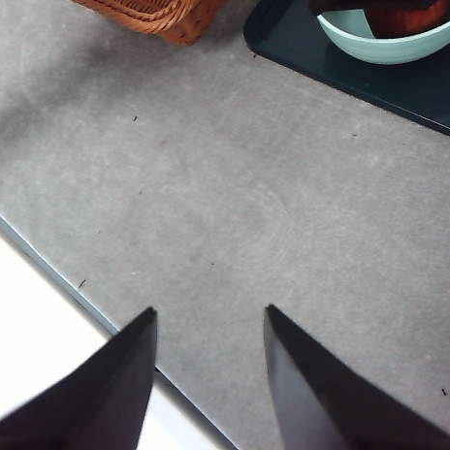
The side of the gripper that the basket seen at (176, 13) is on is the left.
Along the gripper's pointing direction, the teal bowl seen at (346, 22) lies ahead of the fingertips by 26 centimetres.
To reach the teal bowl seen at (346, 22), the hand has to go right.
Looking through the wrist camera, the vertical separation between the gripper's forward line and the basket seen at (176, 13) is 10 centimetres up.
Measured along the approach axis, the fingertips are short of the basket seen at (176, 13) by 28 centimetres.
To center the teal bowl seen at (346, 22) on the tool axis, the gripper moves 11 centimetres right and 9 centimetres up.
